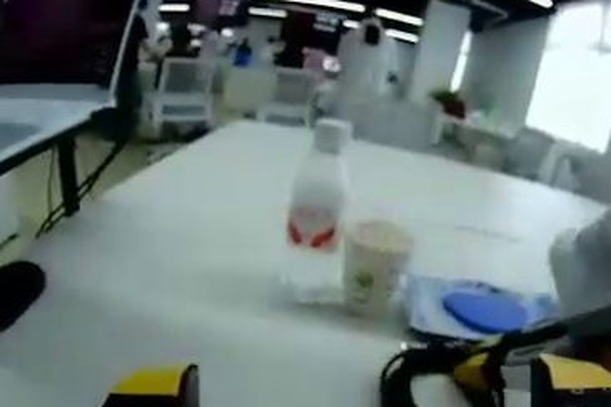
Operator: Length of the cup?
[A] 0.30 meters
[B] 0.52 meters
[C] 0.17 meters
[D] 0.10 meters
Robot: D
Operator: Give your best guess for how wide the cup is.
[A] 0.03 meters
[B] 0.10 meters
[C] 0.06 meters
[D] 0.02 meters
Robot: C
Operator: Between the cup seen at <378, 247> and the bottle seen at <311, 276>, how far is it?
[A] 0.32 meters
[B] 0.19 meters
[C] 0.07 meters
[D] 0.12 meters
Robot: C
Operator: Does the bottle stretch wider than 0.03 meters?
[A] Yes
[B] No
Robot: A
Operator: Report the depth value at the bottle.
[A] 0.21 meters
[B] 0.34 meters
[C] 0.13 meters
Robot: B
